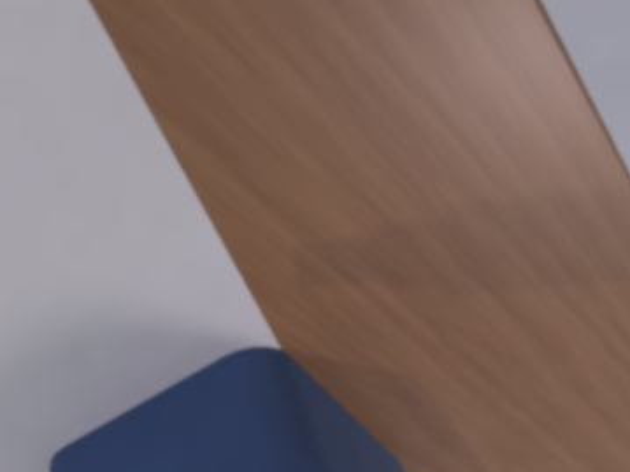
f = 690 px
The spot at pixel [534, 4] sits 210 millimetres from the camera.
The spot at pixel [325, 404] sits 292 millimetres from the camera.
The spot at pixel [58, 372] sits 245 millimetres from the camera.
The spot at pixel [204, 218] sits 219 millimetres from the camera.
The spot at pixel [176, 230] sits 218 millimetres from the camera.
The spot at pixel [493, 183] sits 254 millimetres from the camera.
